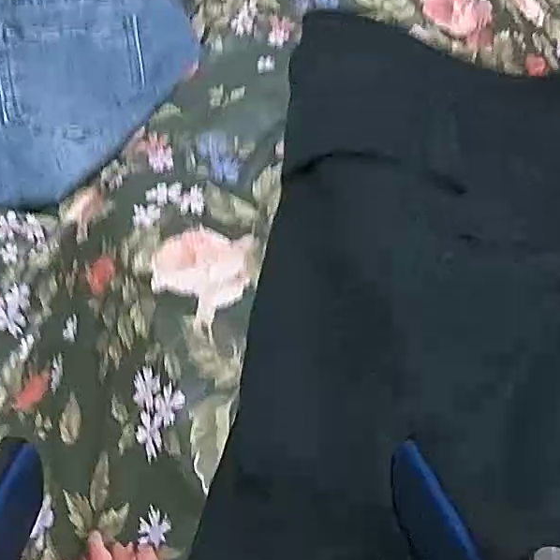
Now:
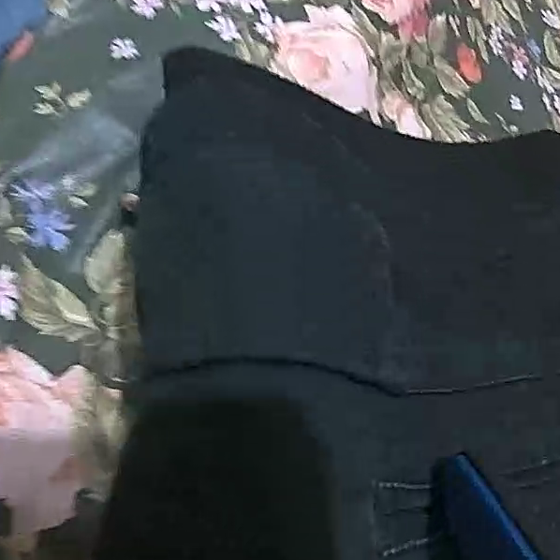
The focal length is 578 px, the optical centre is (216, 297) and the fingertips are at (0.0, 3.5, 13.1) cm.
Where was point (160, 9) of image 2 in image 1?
[287, 40]
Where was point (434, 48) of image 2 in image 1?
[503, 55]
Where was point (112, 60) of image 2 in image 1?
[258, 71]
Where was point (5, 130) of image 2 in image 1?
[187, 117]
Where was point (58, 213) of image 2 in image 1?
[230, 160]
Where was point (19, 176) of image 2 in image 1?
[201, 141]
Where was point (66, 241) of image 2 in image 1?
[237, 174]
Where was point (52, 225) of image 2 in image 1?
[227, 166]
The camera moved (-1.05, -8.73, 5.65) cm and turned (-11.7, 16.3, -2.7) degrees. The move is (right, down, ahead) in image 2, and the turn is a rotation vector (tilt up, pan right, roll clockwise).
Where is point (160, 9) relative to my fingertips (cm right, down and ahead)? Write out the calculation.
In image 1: (287, 40)
Lens distortion: large, but it has little effect on this depth
Corrected for the turn = (287, 40) rotated by (11.7, -16.3, 2.7) degrees = (136, -119)
Parallax in y = -119 - 9 = -128 px
Pixels from centre = -119 - 297 = -416 px
Depth = (focal length * move down - pixels from centre * move ahead) / parallax = (578 * (-8.73) - (-416) * 5.65) / (-128) = (-5045.94 - (-2350.4)) / (-128) = -2695.54 / (-128) = 21.1 cm
Right of the camera ≈ -2.2 cm
Down from the camera ≈ -11.6 cm
Offset = (right, down, depth) - fingertips = (-2.2, -11.6, 21.1) - (0.0, 3.5, 13.1) = (-2.2, -15.1, 8.0) cm
Between the fingers? no
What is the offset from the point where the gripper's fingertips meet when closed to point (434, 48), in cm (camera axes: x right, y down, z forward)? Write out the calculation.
In image 1: (503, 55)
Lens distortion: too large to triangulate
Depth ≈ 27.2 cm
Right of the camera ≈ 11.7 cm
Down from the camera ≈ -13.3 cm
Offset = (right, down, depth) - fingertips = (11.7, -13.3, 27.2) - (0.0, 3.5, 13.1) = (11.7, -16.8, 14.1) cm
Between the fingers? no
